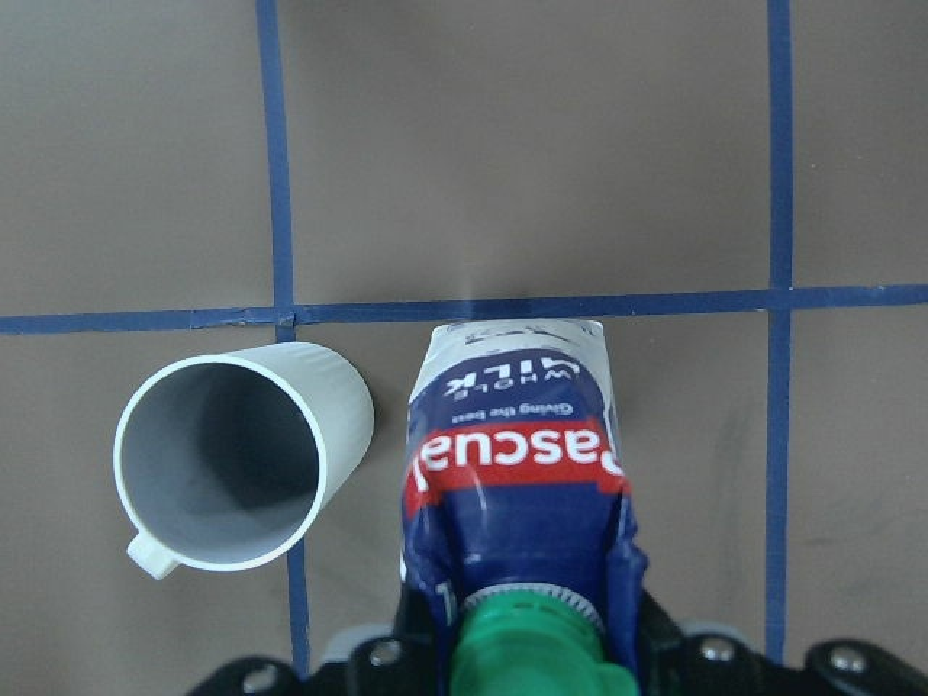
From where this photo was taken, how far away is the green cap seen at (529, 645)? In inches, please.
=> approx. 4.7 inches
